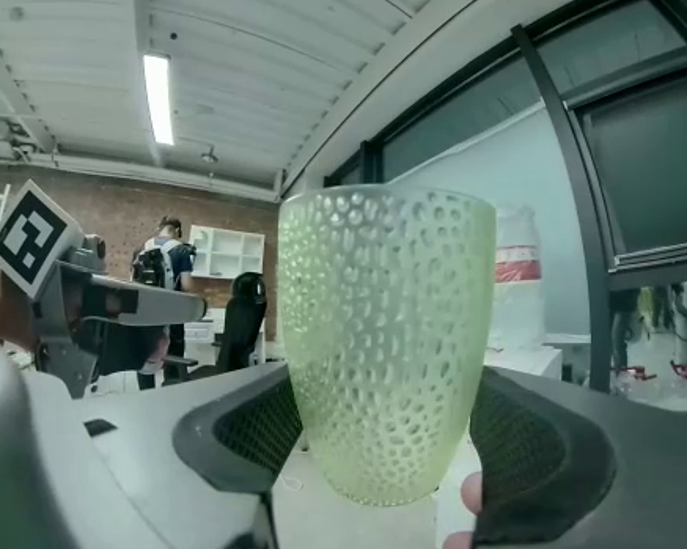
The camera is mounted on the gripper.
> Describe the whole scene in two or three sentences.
A gripper holds a translucent, pale green textured cup up close in a bright indoor workspace. Behind it, a person wearing a backpack stands near a brick wall with white shelves and a black chair. There are large dark-framed windows on the right and a lit strip light on the white ceiling.
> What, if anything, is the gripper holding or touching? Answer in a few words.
A pale green dimpled cup
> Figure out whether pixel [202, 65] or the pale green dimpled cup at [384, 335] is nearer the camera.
pale green dimpled cup at [384, 335]
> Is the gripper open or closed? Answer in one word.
Closed
